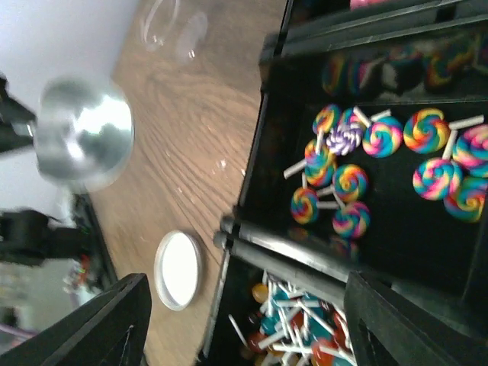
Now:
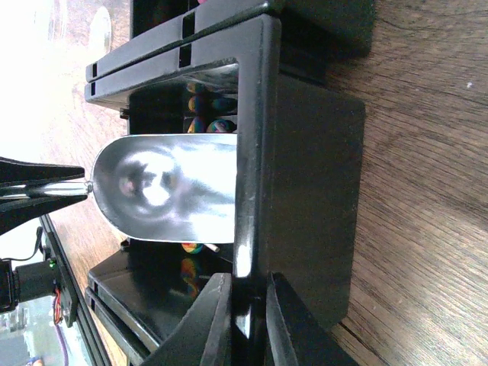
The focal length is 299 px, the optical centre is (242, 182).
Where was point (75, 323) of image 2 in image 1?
[97, 290]
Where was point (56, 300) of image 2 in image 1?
[81, 265]
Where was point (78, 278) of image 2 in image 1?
[110, 247]
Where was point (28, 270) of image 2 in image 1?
[64, 232]
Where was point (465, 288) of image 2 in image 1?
out of view
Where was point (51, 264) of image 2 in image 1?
[84, 232]
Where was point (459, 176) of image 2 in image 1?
out of view
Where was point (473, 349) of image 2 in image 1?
out of view
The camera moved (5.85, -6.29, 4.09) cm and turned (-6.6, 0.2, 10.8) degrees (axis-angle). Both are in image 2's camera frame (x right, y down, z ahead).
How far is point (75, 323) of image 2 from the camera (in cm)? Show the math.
Match in image 1: (97, 290)
Lens distortion: small
With the camera's turn undone = (97, 290) rotated by (6.6, -0.2, -10.8) degrees = (120, 277)
Shift in y = 277 − 323 = -46 px
Pixels from centre = 277 − 182 = 95 px
Depth = (focal length × move down − pixels from centre × move ahead) / shift = (299 × (-6.29) − 95 × 4.09) / (-46) = (-1880.71 − 388.55) / (-46) = -2269.26 / (-46) = 49.3 cm
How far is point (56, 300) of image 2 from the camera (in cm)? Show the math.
Match in image 1: (81, 265)
Lens distortion: small
With the camera's turn undone = (81, 265) rotated by (6.6, -0.2, -10.8) degrees = (99, 257)
Shift in x = 99 − 56 = 43 px
Pixels from centre = 99 − 242 = -143 px
Depth = (focal length × move right − pixels from centre × move ahead) / shift = (299 × 5.85 − (-143) × 4.09) / 43 = (1749.15 − (-584.87)) / 43 = 2334.02 / 43 = 54.3 cm
